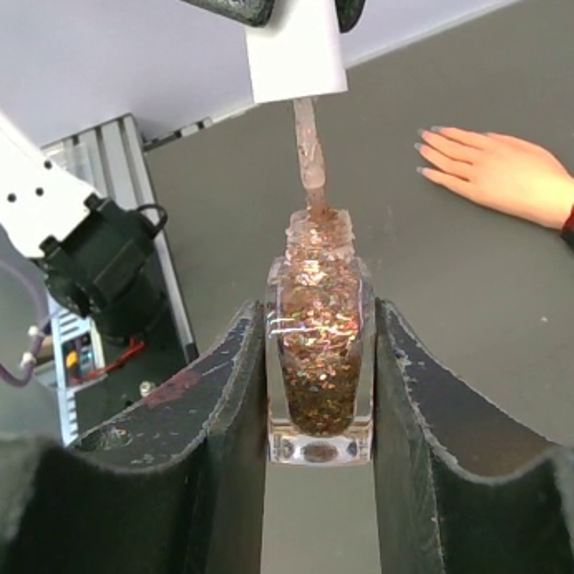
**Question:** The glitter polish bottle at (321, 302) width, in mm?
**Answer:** about 20 millimeters

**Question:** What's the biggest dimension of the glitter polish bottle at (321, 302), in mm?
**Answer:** about 47 millimeters

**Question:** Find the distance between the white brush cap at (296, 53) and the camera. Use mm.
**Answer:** about 107 millimeters

